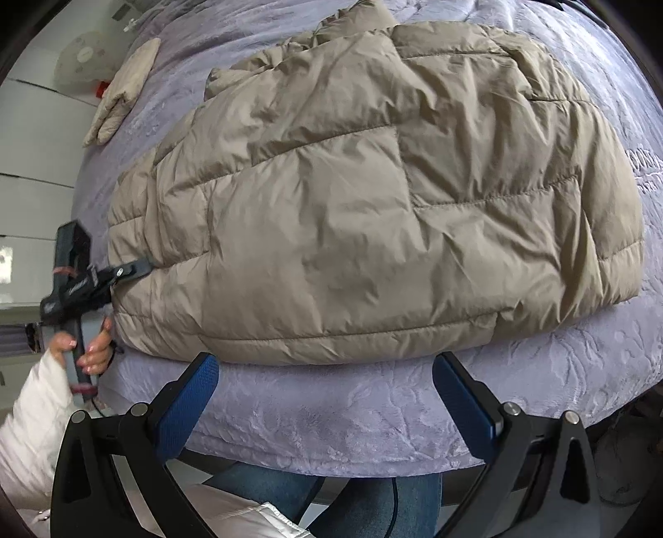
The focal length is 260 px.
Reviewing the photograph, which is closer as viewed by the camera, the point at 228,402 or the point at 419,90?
the point at 419,90

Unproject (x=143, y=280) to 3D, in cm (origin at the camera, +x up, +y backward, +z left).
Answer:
(0.6, -25.6, 22.7)

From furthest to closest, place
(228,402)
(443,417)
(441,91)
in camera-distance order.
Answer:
1. (228,402)
2. (443,417)
3. (441,91)

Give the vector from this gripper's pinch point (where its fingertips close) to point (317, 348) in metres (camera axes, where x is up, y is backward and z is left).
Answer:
(-0.009, -0.051, 0.008)

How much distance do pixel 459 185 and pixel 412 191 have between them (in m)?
0.032

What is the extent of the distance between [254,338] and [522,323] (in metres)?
0.203

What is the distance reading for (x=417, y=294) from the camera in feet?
0.498

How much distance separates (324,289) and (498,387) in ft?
0.540

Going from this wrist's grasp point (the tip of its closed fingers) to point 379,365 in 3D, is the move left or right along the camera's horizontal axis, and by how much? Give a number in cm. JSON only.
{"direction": "right", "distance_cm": 4.1}

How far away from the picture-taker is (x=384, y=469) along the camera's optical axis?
0.621 feet

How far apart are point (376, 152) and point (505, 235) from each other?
9.9cm

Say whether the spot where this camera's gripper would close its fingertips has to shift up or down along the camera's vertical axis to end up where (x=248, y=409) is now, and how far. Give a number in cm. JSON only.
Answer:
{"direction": "down", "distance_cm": 9.0}

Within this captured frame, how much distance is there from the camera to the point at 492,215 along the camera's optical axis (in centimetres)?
13.2

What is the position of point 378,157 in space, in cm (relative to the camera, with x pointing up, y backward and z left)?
(8.3, -14.7, -3.4)

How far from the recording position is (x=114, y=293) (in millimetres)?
274

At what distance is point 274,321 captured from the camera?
0.189m

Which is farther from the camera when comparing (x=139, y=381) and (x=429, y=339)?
(x=139, y=381)

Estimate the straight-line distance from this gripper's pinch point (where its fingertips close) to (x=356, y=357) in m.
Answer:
0.054

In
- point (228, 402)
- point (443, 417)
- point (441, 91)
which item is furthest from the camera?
point (228, 402)

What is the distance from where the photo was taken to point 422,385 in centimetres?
17.7

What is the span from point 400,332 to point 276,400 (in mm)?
137

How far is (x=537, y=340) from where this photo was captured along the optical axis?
0.152m

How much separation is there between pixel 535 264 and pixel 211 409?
33.4cm

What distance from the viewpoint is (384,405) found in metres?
0.185

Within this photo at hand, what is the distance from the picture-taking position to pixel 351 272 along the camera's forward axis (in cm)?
16.4

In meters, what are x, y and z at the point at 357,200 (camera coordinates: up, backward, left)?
(0.053, -0.152, -0.020)

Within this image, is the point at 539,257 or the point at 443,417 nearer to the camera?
the point at 539,257
